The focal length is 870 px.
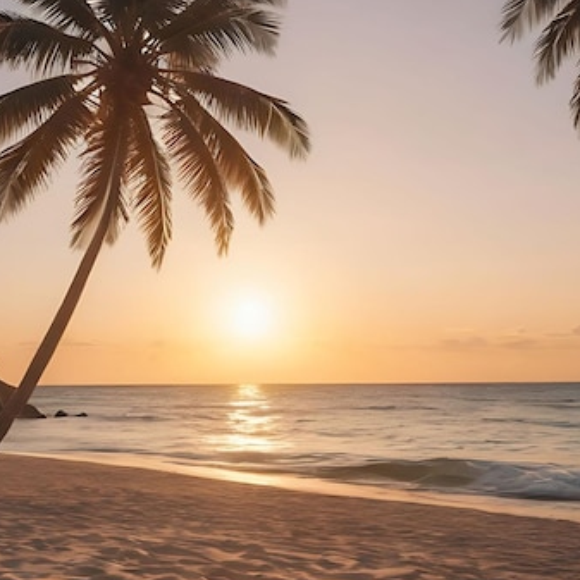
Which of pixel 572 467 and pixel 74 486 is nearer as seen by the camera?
pixel 74 486

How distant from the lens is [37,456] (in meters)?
22.8

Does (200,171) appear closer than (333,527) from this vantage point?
No

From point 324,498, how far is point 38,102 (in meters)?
7.56

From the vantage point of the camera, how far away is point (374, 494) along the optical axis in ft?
51.7

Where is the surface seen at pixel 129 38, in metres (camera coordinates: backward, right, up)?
(-13.26, -2.49, 3.91)

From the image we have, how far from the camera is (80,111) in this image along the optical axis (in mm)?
12881

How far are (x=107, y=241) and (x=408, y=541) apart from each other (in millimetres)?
7543

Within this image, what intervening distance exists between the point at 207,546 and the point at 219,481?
30.1ft

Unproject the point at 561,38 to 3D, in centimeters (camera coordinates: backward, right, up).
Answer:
(-1111, 333, 311)

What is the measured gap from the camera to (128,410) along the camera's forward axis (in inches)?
3055

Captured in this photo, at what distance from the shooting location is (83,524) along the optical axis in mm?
9148

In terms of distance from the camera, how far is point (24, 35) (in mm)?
12398

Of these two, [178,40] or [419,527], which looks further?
[178,40]

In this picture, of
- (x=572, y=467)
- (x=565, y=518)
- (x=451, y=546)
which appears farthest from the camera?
(x=572, y=467)

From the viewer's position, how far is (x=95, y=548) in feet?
24.6

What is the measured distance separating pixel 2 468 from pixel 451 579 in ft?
41.0

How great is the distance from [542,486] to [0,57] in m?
13.6

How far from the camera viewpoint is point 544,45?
11467 mm

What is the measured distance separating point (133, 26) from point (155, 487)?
7.51 meters

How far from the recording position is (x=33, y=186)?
13.0m

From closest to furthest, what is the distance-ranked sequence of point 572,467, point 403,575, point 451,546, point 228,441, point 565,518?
1. point 403,575
2. point 451,546
3. point 565,518
4. point 572,467
5. point 228,441

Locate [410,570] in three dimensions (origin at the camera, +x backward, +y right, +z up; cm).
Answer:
(-714, 96, -226)
